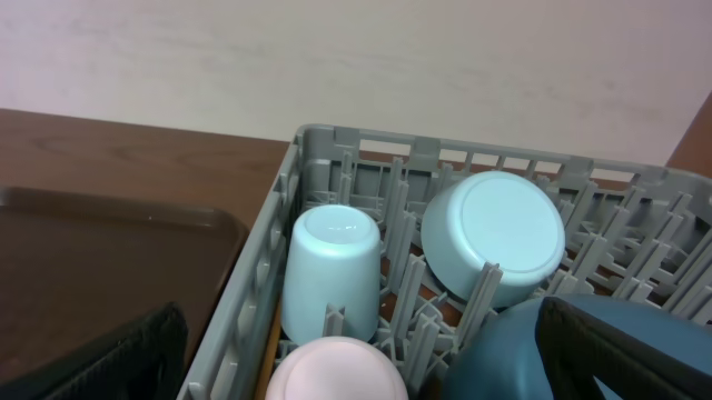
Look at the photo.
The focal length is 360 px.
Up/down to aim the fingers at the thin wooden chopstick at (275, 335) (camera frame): down
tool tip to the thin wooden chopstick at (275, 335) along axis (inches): 5
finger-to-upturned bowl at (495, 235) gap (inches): 8
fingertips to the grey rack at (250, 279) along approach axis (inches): 4
